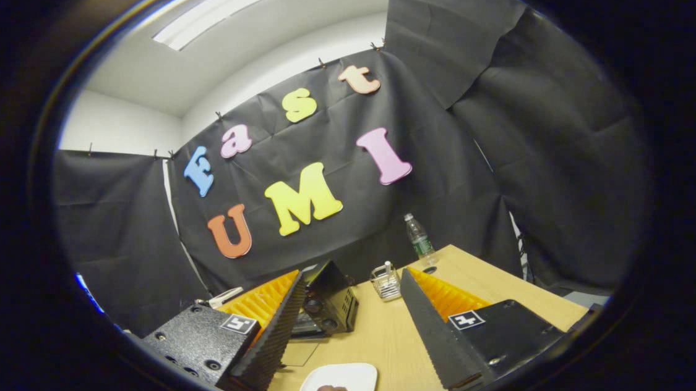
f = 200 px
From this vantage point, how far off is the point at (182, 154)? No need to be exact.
Around 1090 millimeters

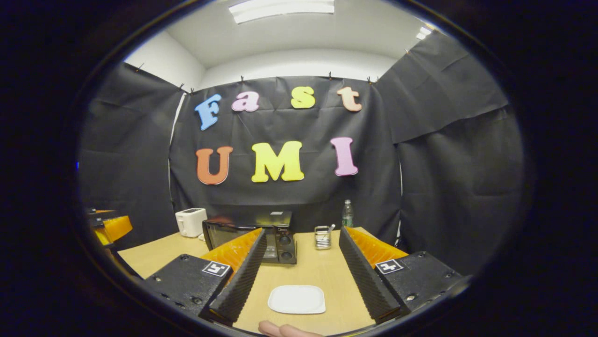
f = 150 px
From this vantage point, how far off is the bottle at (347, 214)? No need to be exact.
Around 734 millimeters

